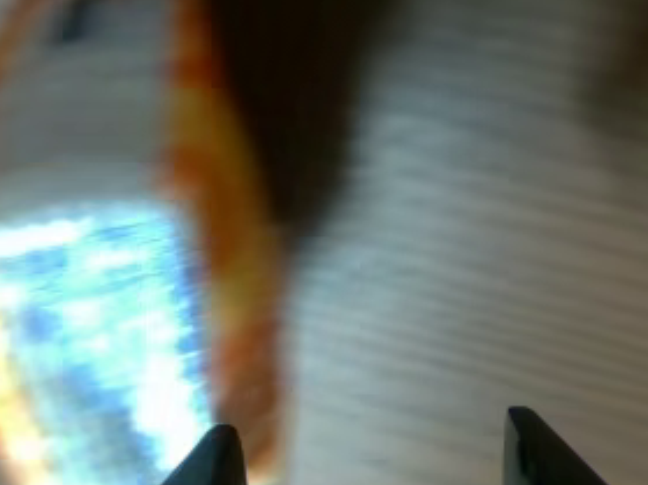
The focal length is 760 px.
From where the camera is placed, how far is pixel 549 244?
0.121 m

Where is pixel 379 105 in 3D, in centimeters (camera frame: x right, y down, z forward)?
(0.8, -2.0, 11.0)

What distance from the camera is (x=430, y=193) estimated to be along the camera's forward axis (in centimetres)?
11.9

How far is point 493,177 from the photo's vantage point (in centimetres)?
11.5

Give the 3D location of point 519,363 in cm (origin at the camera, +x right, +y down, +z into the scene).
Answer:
(3.6, 2.2, 14.0)

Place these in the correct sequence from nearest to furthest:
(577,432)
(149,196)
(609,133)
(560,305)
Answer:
(149,196) < (609,133) < (560,305) < (577,432)

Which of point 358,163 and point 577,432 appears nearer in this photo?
point 358,163

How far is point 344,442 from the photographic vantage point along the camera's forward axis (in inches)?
6.49

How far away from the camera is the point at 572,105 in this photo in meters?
0.104

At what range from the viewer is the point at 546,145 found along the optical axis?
109mm

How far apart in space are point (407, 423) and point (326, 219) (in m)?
0.054

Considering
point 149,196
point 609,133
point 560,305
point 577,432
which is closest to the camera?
point 149,196

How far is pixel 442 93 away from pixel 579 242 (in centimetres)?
3.5

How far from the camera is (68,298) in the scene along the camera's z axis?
0.093 m

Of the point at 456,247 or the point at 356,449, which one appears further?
the point at 356,449

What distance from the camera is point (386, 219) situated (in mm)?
124

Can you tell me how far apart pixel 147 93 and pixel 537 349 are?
0.085 metres

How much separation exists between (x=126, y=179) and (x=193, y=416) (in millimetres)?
36

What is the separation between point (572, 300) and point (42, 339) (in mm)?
84

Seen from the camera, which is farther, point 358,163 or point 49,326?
point 358,163

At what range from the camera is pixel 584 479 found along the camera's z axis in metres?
0.074

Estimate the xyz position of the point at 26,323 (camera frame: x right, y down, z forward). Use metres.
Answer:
(-0.037, 0.010, 0.097)

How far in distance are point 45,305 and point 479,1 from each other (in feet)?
0.221
